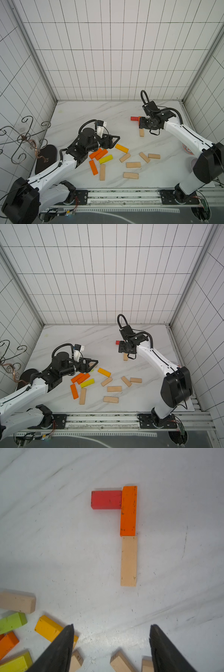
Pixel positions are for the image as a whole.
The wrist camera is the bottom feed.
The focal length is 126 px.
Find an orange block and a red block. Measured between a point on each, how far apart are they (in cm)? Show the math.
Orange block: at (129, 509), depth ≈ 24.0 cm
Red block: at (106, 500), depth ≈ 24.7 cm
Difference in the image plane ≈ 4.8 cm
Depth difference = 24.7 − 24.0 = 0.7 cm
Straight-line distance = √(difference in the image plane² + depth difference²) = √(4.8² + 0.7²) = 4.9 cm
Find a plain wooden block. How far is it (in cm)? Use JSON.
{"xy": [129, 561], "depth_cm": 23.7}
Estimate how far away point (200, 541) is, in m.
0.236
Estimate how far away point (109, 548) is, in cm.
25.8
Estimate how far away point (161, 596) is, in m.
0.241
